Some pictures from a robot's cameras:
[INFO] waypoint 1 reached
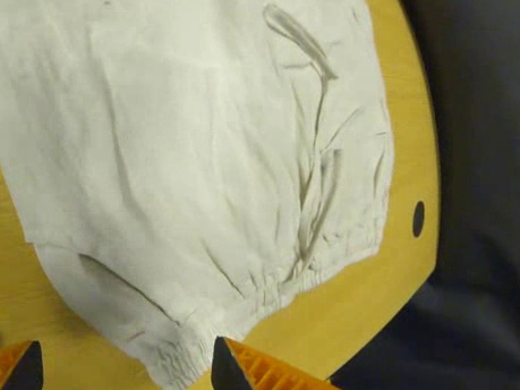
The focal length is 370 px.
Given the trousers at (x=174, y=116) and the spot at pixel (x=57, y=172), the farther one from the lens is the trousers at (x=174, y=116).
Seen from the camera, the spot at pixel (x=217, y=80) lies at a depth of 8.0 inches.
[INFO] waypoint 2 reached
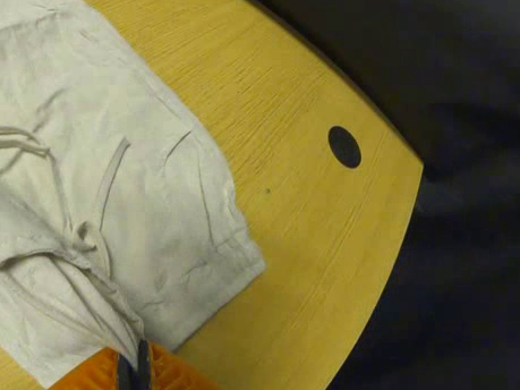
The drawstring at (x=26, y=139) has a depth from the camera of 8.4 inches.
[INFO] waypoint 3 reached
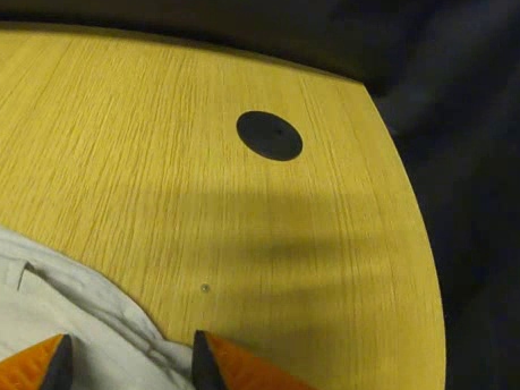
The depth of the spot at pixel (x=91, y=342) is 5.3 inches.
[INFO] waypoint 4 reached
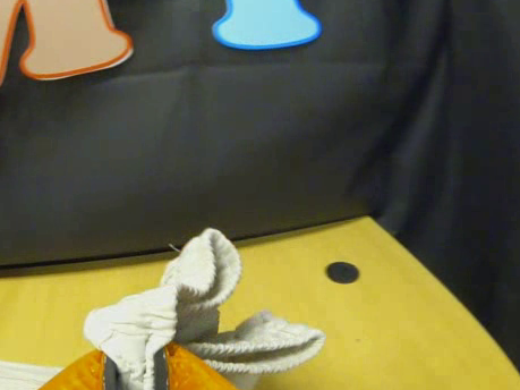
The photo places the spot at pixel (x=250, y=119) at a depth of 15.9 inches.
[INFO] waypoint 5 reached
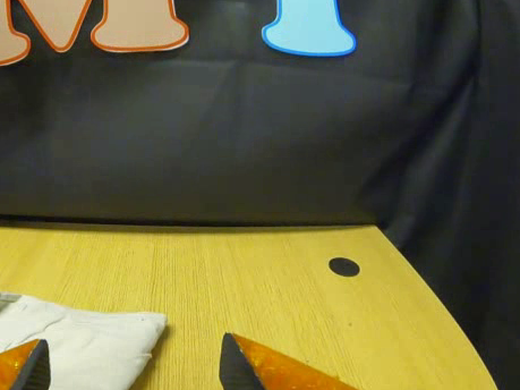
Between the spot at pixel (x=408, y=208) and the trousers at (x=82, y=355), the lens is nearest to the trousers at (x=82, y=355).
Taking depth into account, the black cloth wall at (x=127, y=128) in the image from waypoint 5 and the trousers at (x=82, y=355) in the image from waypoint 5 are 16.2 inches apart.
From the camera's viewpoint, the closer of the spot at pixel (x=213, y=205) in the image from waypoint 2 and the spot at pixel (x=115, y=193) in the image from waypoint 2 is the spot at pixel (x=115, y=193) in the image from waypoint 2.
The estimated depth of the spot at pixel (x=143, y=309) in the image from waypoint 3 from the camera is 6.3 inches.
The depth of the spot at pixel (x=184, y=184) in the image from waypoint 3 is 8.4 inches.
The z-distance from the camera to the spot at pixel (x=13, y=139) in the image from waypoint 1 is 4.9 inches.
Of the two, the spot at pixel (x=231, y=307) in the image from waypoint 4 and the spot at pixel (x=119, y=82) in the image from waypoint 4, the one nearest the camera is the spot at pixel (x=119, y=82) in the image from waypoint 4.
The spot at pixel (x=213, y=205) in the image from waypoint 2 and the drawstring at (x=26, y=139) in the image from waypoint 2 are 6.0 inches apart.
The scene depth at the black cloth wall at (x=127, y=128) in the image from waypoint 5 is 22.2 inches.
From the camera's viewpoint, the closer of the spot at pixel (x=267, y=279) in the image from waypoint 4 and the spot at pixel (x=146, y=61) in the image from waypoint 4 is the spot at pixel (x=146, y=61) in the image from waypoint 4.
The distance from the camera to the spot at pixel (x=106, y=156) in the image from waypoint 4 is 14.1 inches.
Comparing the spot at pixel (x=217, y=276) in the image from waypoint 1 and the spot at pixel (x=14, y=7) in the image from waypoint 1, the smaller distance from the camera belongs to the spot at pixel (x=14, y=7) in the image from waypoint 1.
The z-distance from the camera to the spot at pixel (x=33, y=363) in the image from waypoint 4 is 10.9 inches.
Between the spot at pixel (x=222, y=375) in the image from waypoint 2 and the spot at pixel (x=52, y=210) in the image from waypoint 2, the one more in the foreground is the spot at pixel (x=52, y=210) in the image from waypoint 2.
